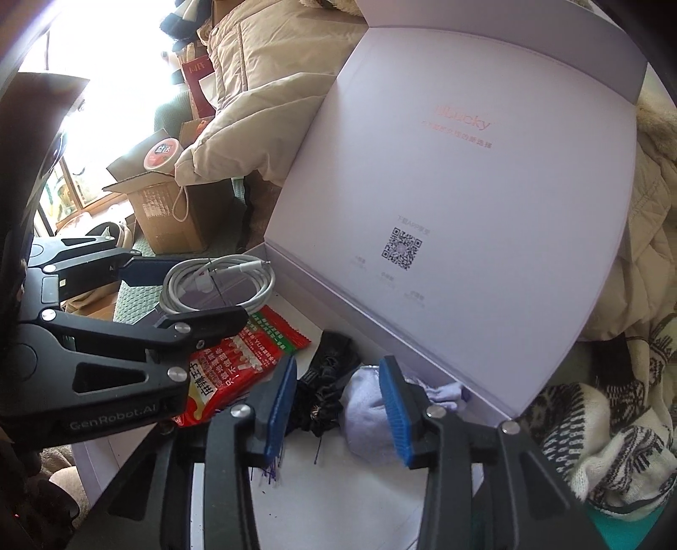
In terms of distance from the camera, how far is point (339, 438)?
0.157 metres

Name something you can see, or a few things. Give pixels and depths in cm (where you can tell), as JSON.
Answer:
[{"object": "lilac pouch", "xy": [364, 406], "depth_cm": 14.1}, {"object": "cable", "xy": [216, 284]}, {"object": "black hair tie", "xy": [322, 381]}]

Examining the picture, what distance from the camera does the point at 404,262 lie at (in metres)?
0.146

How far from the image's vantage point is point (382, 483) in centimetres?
13.5

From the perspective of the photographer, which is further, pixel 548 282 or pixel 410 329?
pixel 410 329

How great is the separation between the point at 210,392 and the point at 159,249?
0.223m

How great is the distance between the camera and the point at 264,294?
160 mm

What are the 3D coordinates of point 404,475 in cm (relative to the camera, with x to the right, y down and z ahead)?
(4.5, 12.2, 13.8)

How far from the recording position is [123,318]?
0.224 meters

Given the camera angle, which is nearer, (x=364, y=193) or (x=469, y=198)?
(x=469, y=198)

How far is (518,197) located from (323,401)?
0.547 ft

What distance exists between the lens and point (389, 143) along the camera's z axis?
0.144 metres

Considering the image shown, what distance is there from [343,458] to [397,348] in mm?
83

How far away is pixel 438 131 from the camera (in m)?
0.125

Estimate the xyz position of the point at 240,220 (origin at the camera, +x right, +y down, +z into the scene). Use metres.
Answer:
(-0.131, -0.098, 0.327)

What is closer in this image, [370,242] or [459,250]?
[459,250]

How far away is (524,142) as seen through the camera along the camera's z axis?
0.098 metres

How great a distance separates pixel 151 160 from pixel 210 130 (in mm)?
143
